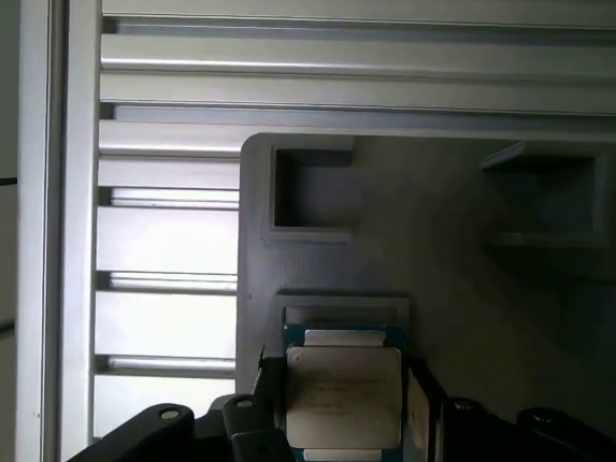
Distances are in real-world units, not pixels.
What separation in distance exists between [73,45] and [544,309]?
248 mm

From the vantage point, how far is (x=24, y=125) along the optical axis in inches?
7.78

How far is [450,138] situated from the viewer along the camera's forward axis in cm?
19.0

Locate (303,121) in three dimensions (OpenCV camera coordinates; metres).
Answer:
(-0.002, -0.050, 0.198)

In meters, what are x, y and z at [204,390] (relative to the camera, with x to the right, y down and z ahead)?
(-0.049, 0.075, 0.198)

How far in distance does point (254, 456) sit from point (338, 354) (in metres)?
0.072

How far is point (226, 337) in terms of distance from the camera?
198 mm

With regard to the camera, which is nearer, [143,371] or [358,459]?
[358,459]

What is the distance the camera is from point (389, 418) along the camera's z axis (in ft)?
0.501

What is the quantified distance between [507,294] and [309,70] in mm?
137

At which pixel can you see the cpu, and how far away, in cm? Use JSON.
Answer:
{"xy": [345, 394], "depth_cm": 15.3}

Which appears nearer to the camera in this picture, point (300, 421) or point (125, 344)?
point (300, 421)

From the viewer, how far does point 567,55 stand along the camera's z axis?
197 millimetres

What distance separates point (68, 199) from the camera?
19.9 cm

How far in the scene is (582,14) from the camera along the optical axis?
0.646 feet

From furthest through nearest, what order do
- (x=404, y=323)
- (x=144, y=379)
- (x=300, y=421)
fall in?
1. (x=144, y=379)
2. (x=404, y=323)
3. (x=300, y=421)

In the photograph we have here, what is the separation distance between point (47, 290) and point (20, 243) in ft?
0.082

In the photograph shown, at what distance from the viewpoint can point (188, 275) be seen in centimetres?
19.9
